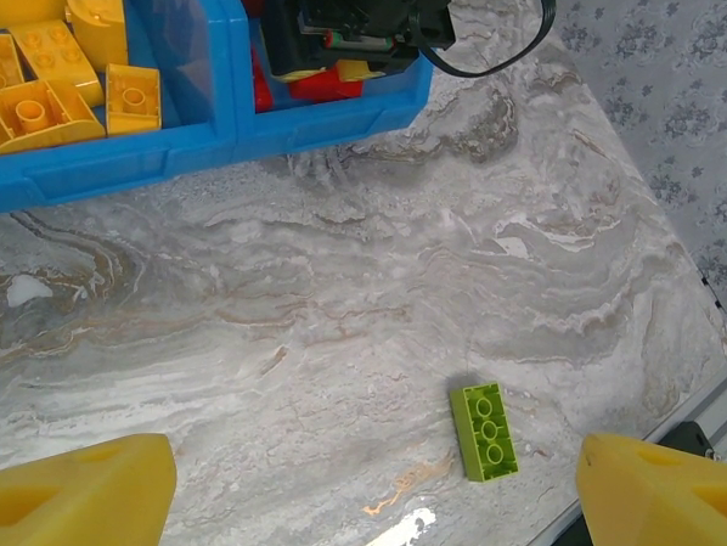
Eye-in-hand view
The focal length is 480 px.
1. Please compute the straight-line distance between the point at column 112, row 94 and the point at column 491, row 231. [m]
That's roughly 0.307 m.
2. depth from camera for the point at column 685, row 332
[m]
Somewhere near 0.476 m.
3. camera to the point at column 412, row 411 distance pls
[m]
0.337 m from the camera.
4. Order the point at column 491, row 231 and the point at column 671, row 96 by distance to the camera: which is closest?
The point at column 491, row 231 is closest.
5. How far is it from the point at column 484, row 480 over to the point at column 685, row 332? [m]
They're about 0.303 m apart.
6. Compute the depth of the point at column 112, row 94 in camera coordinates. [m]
Approximately 0.307 m.
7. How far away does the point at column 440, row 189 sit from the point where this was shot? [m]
Estimated at 0.414 m.
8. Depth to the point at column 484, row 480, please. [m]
0.317 m, roughly.
